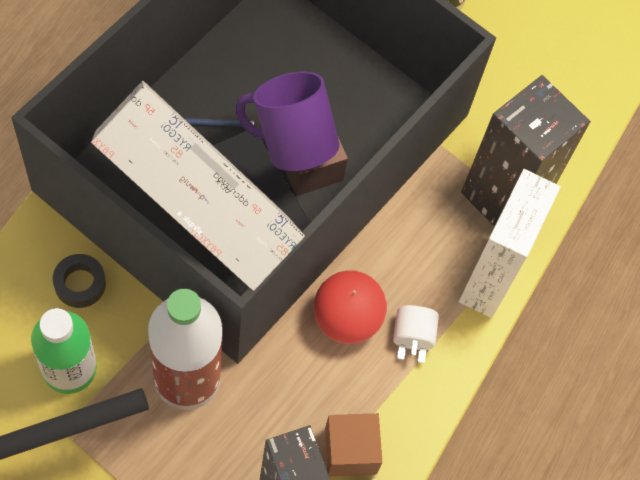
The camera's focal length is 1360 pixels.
From where this photo was taken, how far away is the mug @ (293, 125)?
A: 0.8 meters
B: 1.4 meters
=> B
For the log: distance between point (100, 186) and the box @ (197, 185)? (in m)
=> 0.1 meters
Need depth of the bottle @ (64, 351) from the camera.
A: 0.8 meters
B: 1.3 meters
C: 0.4 meters
=> B
How far back from the lens is the box @ (197, 185)?
A: 0.7 meters
B: 1.3 meters
=> B
